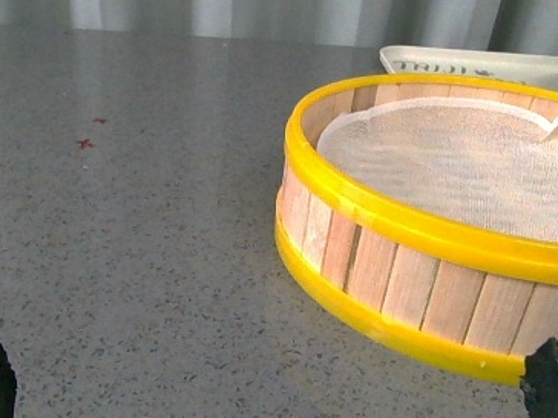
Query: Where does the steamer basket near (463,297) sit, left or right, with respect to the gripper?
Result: Right.
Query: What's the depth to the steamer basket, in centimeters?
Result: 24.3 cm.
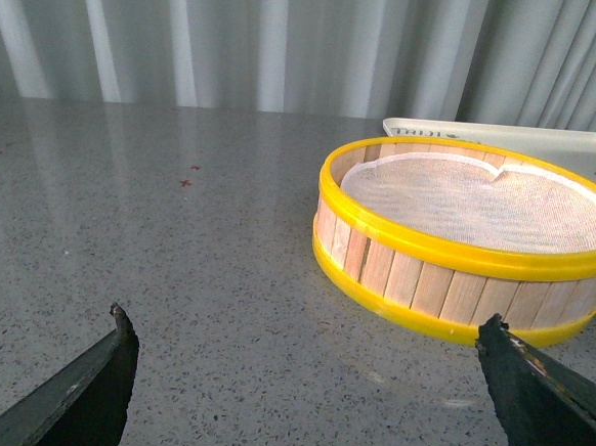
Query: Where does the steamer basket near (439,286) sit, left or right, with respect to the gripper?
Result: Right.
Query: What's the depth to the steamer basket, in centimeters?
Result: 24.1 cm.
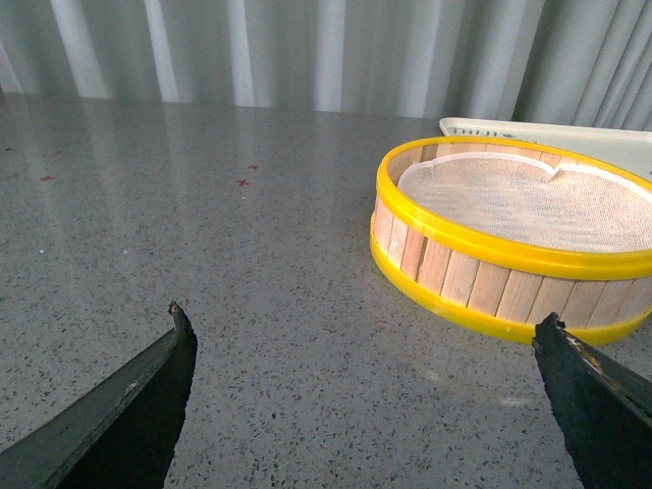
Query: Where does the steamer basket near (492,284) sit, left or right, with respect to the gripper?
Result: Right.
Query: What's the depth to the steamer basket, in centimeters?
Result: 24.3 cm.
